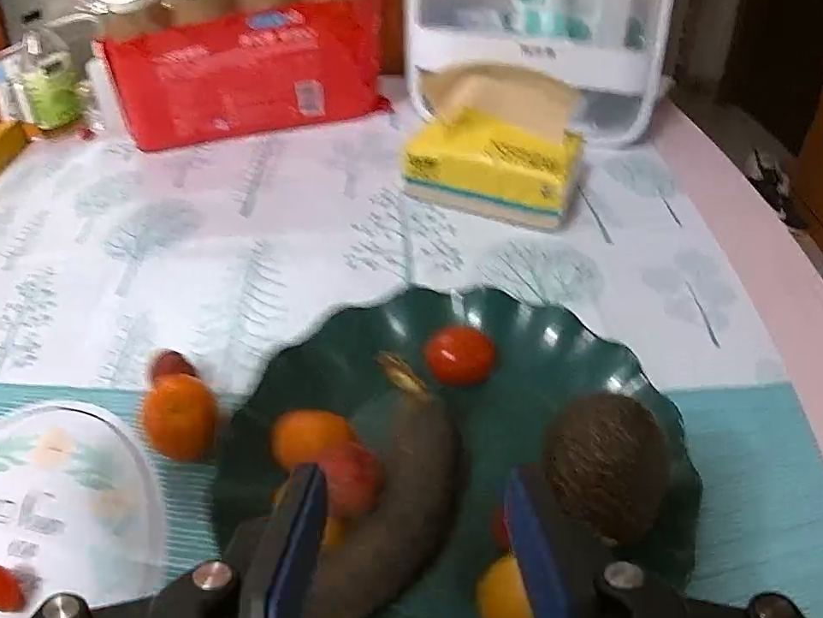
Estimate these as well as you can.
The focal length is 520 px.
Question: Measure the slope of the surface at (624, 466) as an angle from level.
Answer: 23°

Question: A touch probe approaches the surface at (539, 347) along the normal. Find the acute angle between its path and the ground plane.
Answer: 62°

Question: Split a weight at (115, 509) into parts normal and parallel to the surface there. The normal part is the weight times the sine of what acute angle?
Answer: 90°

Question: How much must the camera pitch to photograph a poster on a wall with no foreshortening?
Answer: 45°

